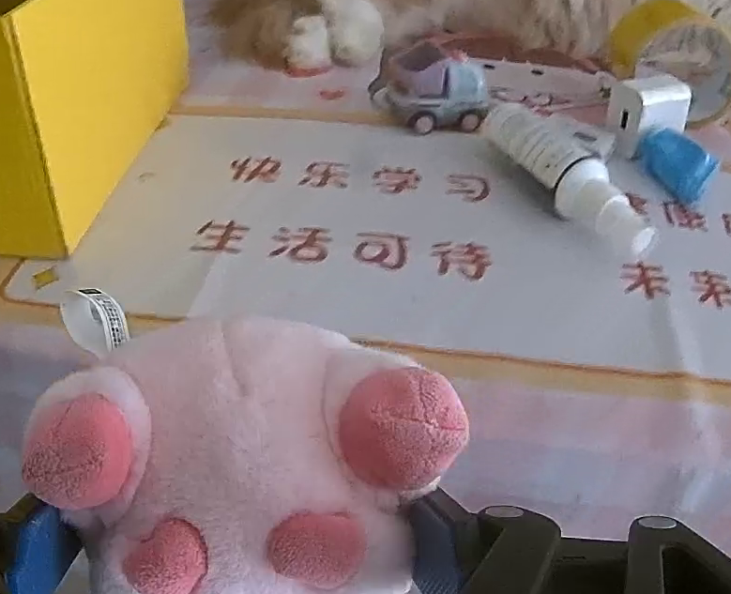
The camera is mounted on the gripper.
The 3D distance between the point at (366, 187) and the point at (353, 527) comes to 26.1 cm.
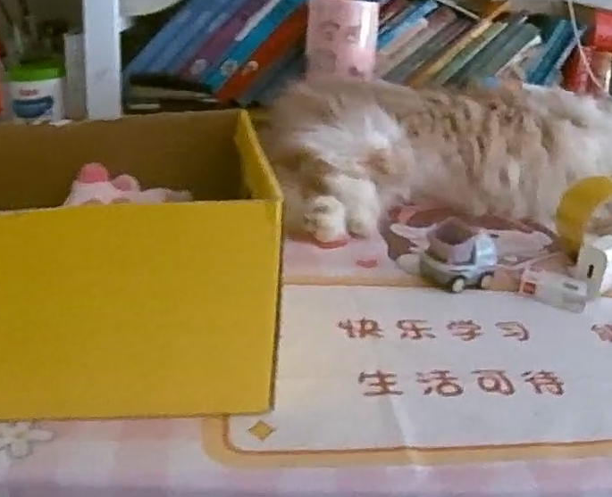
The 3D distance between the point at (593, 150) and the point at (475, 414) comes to 44.1 cm.
